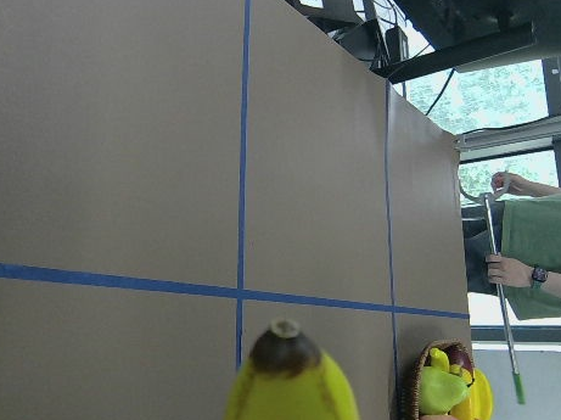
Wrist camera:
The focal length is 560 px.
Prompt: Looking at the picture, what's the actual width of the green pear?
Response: The estimated width of the green pear is 6.9 cm.

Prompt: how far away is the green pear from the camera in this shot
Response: The image puts the green pear at a depth of 85.3 cm.

